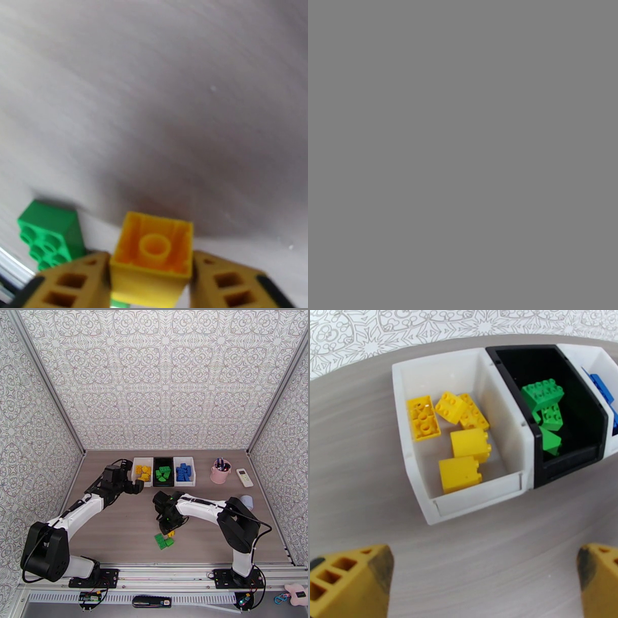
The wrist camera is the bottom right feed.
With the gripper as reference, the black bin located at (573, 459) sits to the right.
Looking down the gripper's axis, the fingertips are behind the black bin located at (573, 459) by 0.151 m.
